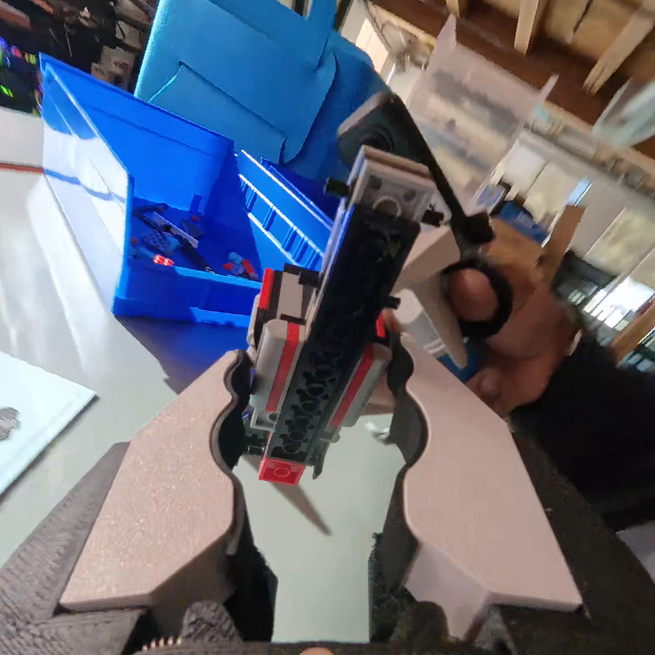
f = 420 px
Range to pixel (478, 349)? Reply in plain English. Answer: Its depth is about 261 mm.
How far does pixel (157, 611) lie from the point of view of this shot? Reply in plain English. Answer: Looks like 56 mm.
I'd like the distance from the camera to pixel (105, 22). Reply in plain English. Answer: 3241 mm.
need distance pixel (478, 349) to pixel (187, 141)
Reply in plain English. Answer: The distance is about 449 mm.
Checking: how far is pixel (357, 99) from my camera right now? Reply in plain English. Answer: It's 631 mm away.
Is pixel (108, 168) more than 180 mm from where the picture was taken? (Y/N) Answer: Y
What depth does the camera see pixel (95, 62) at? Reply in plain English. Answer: 4167 mm, roughly.
